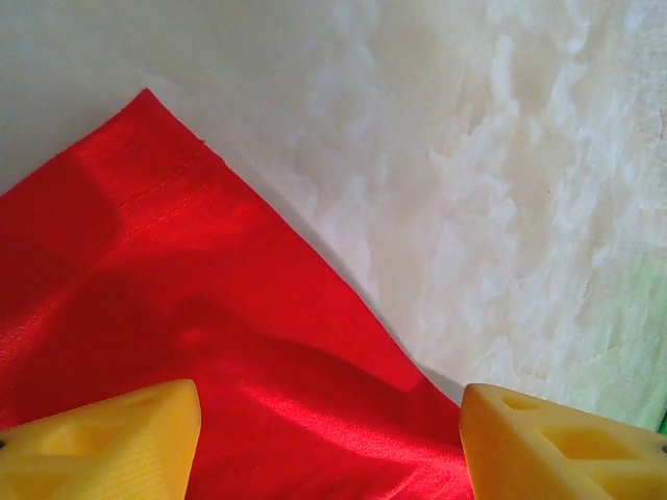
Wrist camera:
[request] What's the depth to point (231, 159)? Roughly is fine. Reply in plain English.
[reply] Depth: 103 millimeters.
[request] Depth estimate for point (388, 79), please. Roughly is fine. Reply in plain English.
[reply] About 127 millimeters from the camera.
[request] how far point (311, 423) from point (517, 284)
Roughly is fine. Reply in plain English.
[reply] My estimate is 135 millimeters.
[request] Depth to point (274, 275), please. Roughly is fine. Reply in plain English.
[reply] Maybe 111 millimeters.
